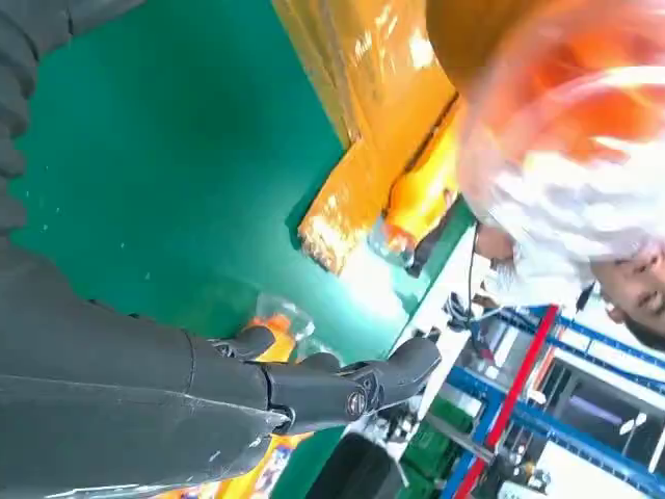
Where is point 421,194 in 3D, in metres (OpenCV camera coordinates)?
(0.104, -0.064, 0.527)

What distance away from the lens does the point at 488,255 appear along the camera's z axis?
2.793 ft

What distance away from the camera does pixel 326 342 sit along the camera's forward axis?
60.7 cm

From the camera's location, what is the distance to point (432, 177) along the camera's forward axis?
20.92 inches

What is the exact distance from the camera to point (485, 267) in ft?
2.79

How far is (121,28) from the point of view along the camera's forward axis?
0.871ft

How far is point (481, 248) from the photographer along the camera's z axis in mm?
858

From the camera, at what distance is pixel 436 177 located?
1.746ft

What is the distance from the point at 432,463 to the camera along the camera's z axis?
2262 millimetres

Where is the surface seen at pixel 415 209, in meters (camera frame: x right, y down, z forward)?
(0.096, -0.047, 0.527)

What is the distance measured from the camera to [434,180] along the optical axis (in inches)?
20.90
